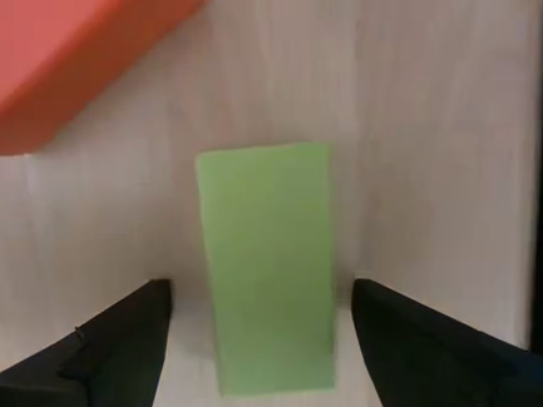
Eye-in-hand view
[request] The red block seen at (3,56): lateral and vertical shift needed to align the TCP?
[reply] 0.047 meters to the left / 0.060 meters up
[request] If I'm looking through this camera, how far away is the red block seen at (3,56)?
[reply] 0.070 meters
